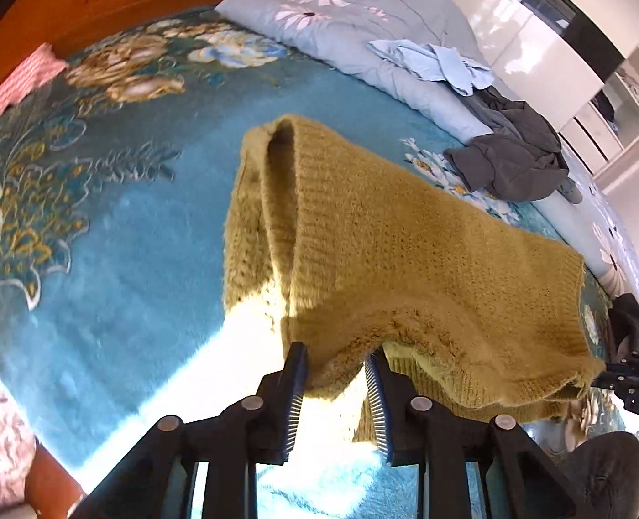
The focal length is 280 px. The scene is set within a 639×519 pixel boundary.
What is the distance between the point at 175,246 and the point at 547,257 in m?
0.425

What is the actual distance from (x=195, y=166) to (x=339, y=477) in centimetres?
29.2

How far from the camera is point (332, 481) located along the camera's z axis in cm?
15.1

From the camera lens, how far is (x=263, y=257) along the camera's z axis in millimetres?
189

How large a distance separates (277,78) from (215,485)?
0.478 m

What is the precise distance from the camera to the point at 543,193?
40.4cm

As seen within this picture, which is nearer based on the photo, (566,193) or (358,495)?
(358,495)

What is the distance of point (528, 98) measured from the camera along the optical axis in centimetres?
114.2

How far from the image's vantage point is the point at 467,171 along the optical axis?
0.373 meters

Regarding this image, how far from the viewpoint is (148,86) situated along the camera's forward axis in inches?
11.57

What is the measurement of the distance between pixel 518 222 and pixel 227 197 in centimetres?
44.4

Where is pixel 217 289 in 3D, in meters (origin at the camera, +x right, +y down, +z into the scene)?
(-0.075, 0.021, 0.195)

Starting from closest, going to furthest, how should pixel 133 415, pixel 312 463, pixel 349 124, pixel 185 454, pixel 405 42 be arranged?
pixel 185 454 → pixel 133 415 → pixel 312 463 → pixel 349 124 → pixel 405 42

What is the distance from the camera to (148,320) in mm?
167

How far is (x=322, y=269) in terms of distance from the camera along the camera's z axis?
0.501ft

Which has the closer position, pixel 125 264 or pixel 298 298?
pixel 298 298

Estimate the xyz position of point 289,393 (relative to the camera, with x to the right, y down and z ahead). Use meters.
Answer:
(-0.010, 0.043, 0.083)

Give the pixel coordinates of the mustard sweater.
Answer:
(411, 266)
